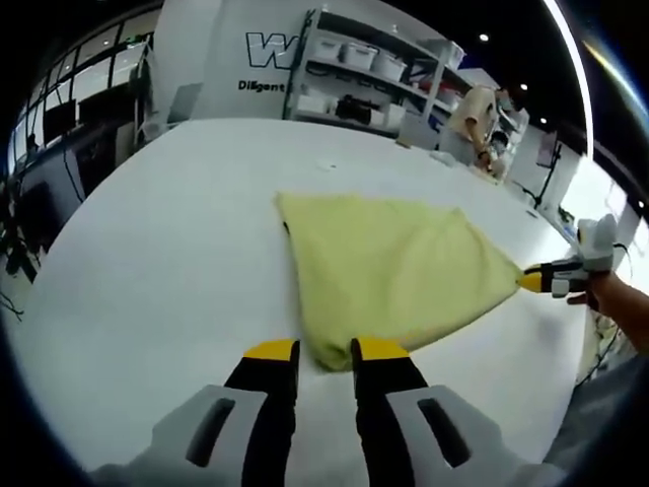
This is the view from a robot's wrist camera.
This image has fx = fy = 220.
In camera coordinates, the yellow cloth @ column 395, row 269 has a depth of 20.7 cm.
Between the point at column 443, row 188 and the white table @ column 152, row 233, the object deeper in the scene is the point at column 443, row 188.
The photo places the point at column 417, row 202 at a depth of 37.0 cm.
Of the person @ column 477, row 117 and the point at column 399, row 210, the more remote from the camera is the person @ column 477, row 117.
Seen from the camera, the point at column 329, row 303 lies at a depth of 15.5 cm.
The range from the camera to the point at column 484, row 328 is 17.1 cm.
